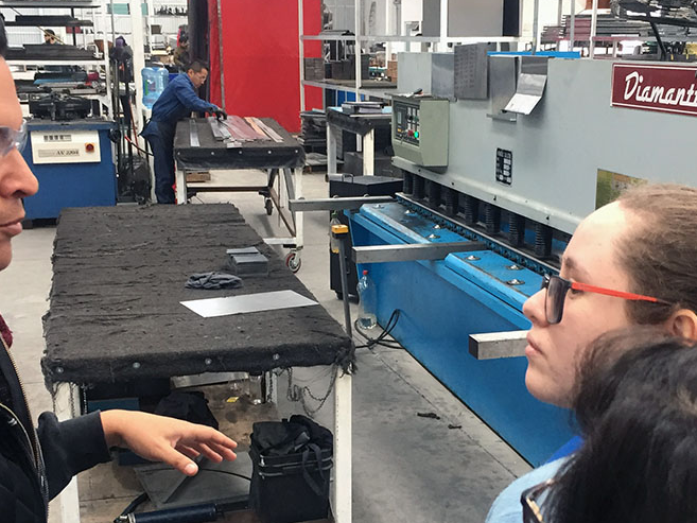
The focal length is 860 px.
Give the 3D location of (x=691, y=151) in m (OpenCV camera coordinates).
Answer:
(0.85, -0.27, 2.11)

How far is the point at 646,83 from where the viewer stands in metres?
2.24

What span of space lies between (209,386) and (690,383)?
10.8 feet

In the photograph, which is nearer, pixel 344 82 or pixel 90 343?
pixel 90 343

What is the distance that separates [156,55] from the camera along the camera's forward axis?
1560cm

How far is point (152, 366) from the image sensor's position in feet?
7.28

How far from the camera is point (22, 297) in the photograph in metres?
5.47

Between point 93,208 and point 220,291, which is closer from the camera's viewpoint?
point 220,291

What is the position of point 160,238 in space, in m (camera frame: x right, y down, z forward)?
(-0.75, -0.09, 3.47)

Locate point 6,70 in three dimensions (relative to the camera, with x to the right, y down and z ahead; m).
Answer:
(-0.40, -0.22, 1.04)

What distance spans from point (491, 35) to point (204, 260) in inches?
114

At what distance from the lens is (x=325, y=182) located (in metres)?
9.39

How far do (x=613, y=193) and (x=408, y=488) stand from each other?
132 centimetres

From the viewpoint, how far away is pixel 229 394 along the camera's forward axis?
3.57 m

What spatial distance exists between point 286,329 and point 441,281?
1360mm

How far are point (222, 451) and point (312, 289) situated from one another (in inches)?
165

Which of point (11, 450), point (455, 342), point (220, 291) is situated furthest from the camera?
point (455, 342)

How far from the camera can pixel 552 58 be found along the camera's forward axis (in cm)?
270

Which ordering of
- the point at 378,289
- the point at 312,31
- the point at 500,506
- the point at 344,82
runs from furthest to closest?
the point at 312,31
the point at 344,82
the point at 378,289
the point at 500,506

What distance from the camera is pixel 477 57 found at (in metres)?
3.17

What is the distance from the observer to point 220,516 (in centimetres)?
268

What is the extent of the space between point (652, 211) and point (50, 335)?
1.74 meters

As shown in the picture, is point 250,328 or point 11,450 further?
point 250,328
